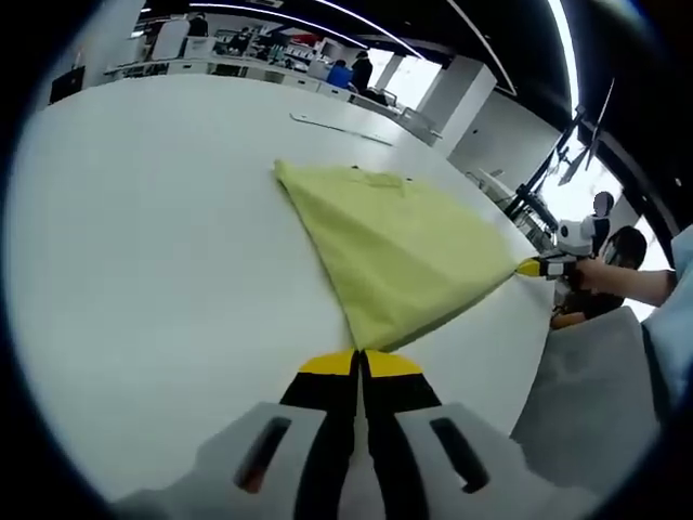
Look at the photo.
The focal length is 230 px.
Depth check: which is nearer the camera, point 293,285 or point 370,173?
Point 293,285
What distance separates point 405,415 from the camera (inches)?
2.3 inches
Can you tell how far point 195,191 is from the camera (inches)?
6.1 inches
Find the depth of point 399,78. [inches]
181.6 inches
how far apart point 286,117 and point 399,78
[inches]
243.1 inches
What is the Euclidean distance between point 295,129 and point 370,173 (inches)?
7.0 inches
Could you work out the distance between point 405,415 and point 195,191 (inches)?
8.3 inches
